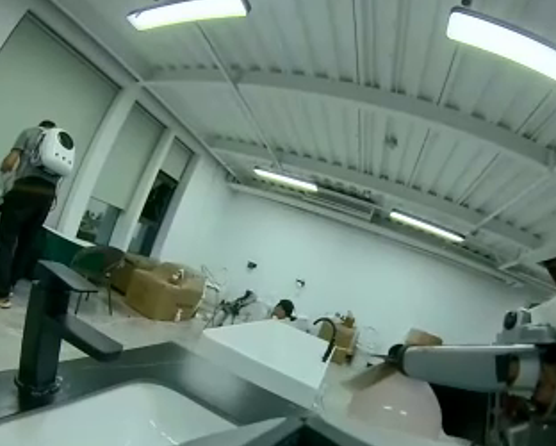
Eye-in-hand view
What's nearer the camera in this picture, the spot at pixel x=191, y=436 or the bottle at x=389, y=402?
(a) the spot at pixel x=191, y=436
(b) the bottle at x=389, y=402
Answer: (b) the bottle at x=389, y=402
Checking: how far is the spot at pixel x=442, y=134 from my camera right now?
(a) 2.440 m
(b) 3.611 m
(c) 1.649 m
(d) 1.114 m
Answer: (a) 2.440 m
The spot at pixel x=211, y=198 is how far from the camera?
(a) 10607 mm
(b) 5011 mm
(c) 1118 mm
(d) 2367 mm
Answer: (b) 5011 mm
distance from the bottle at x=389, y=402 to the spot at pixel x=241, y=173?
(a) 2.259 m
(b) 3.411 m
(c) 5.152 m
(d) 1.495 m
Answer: (c) 5.152 m
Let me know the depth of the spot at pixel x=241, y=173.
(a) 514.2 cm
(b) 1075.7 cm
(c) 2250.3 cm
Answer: (a) 514.2 cm
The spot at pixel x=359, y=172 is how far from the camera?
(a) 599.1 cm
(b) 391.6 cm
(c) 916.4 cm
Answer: (b) 391.6 cm
